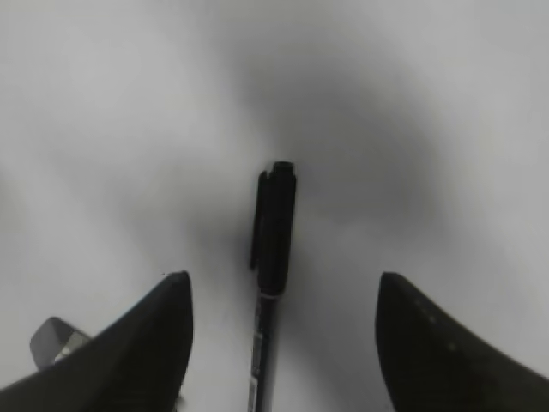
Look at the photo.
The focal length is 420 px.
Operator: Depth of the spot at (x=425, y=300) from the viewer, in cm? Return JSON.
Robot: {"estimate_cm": 10.0}
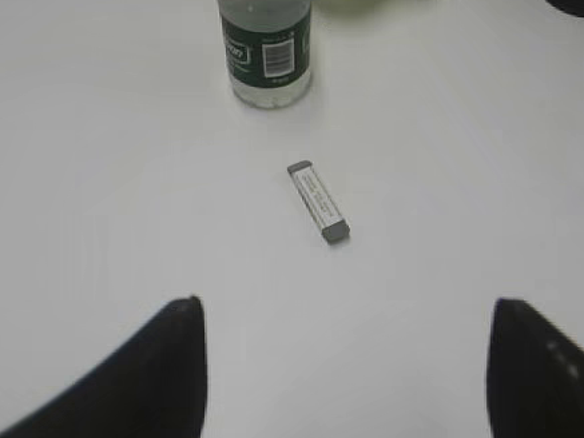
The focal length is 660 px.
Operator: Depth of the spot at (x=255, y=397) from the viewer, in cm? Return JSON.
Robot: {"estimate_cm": 36.7}
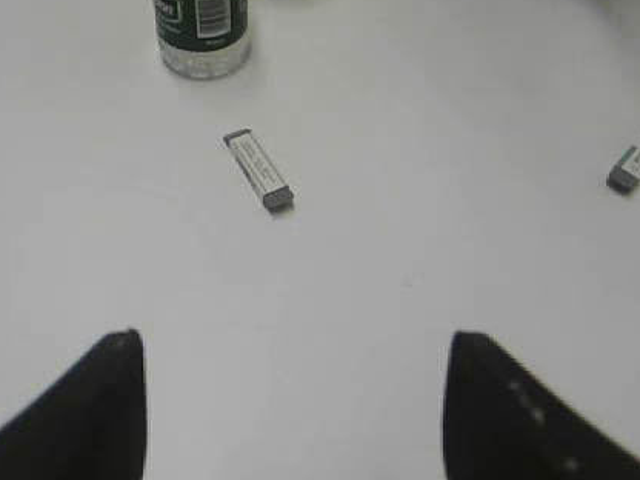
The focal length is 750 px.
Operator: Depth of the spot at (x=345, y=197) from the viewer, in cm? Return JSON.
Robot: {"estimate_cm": 42.8}
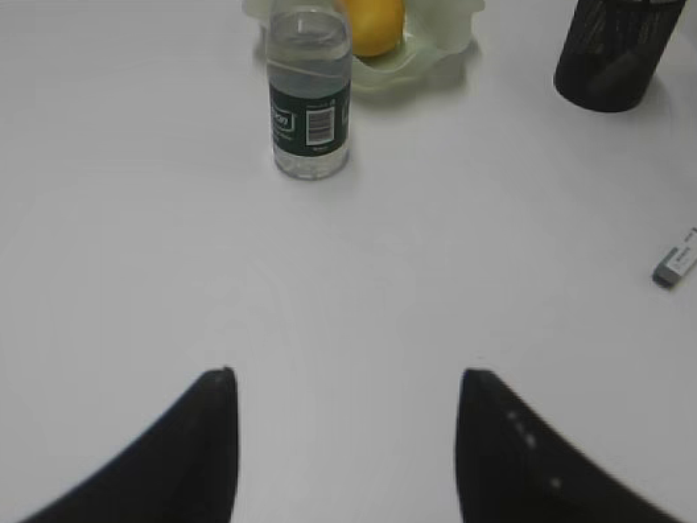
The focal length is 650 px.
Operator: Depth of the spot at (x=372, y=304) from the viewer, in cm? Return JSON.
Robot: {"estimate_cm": 42.2}
